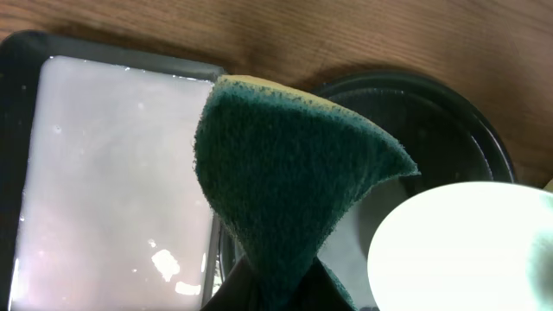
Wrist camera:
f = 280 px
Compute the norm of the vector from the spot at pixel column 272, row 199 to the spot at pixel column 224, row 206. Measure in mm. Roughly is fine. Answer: Approx. 13 millimeters.
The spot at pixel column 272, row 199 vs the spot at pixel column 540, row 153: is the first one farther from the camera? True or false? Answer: False.
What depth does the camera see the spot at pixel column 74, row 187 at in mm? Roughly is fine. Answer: Approx. 262 millimeters.
